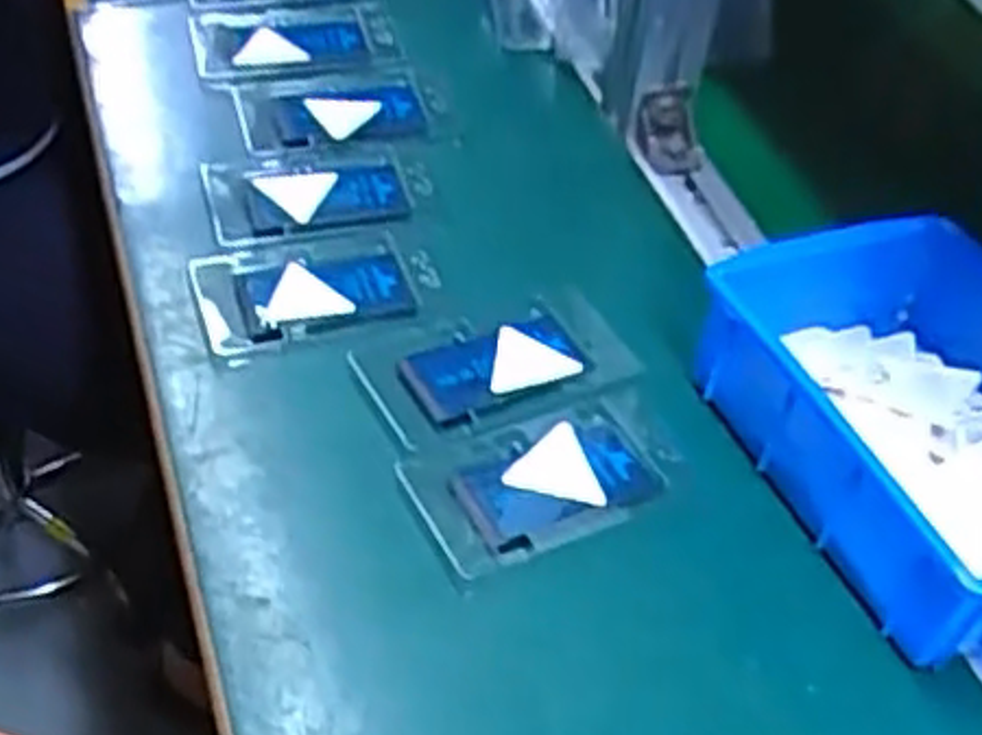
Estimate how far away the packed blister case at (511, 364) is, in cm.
61.1
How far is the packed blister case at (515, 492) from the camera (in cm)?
57.5
